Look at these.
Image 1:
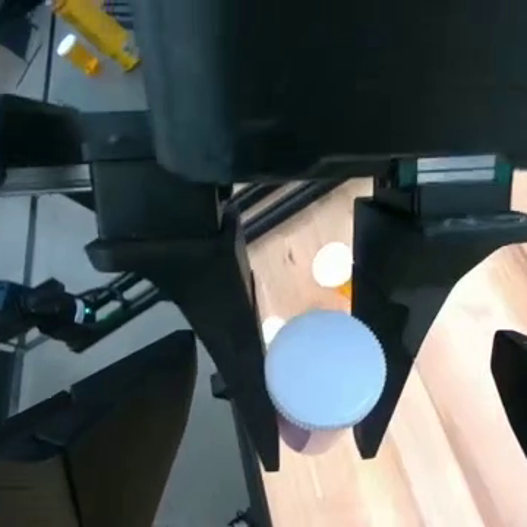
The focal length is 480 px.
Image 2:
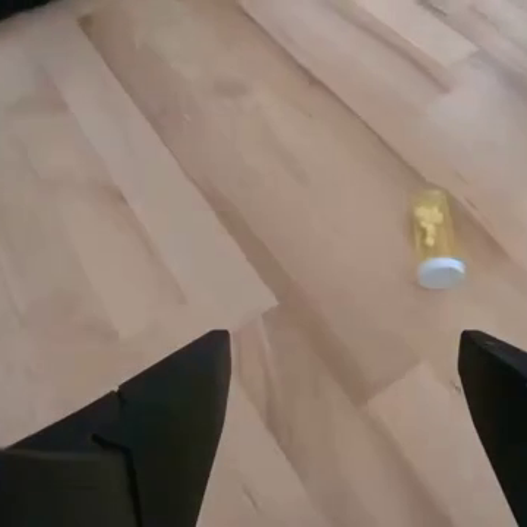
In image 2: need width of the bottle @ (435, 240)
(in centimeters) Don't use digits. Three centimetres.
